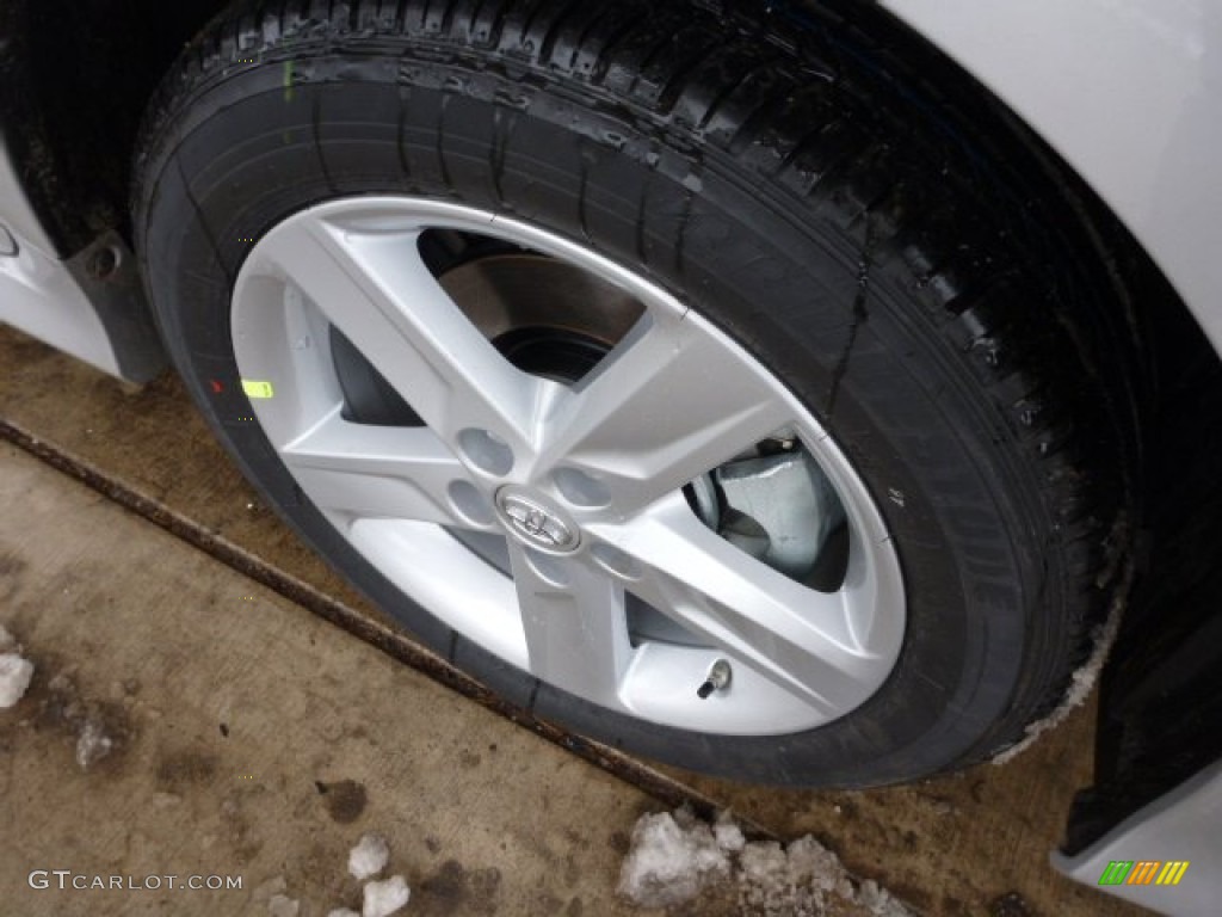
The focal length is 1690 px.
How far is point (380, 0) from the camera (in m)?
0.89
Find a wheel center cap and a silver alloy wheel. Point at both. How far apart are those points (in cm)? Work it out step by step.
Wheel center cap: at (537, 521), depth ~ 105.0 cm
Silver alloy wheel: at (560, 475), depth ~ 101.7 cm
Difference across the image ~ 3.2 cm
Depth difference = 105.0 - 101.7 = 3.3 cm
Total distance = sqrt(difference across the image**2 + depth difference**2) = sqrt(3.2**2 + 3.3**2) = 4.6 cm
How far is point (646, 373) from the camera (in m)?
0.93
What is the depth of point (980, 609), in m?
0.93
